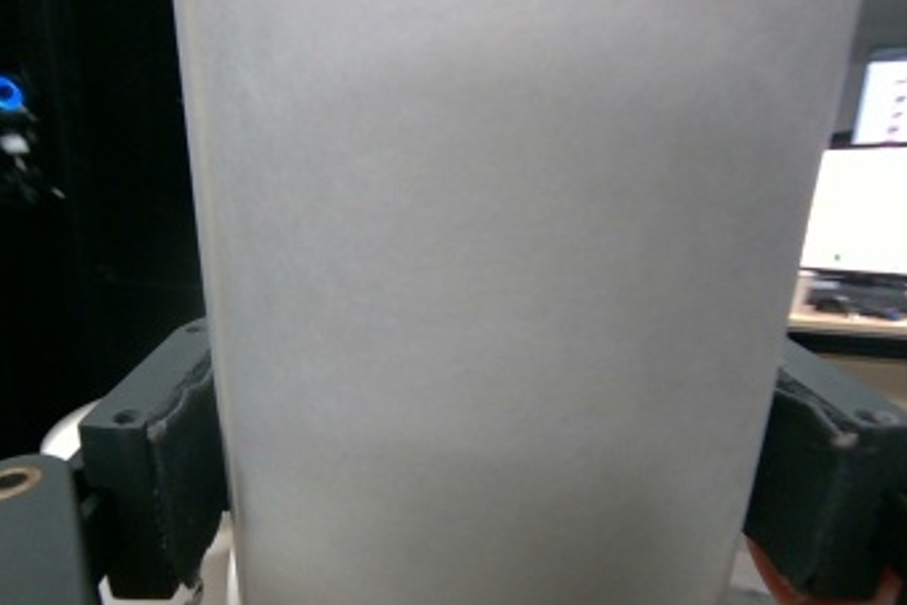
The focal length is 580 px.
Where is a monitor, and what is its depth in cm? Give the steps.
Position in the image: (897, 210)
Edge pixels: (894, 148), (894, 274)
Apparent span = 274 - 148 = 126 px
True span ≈ 33.5 cm
Depth = focal length · true span / apparent span = 580 · 33.5 / 126 = 154.2 cm
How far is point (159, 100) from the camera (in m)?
1.37
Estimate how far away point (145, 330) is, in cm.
146.6
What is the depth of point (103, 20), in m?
1.31
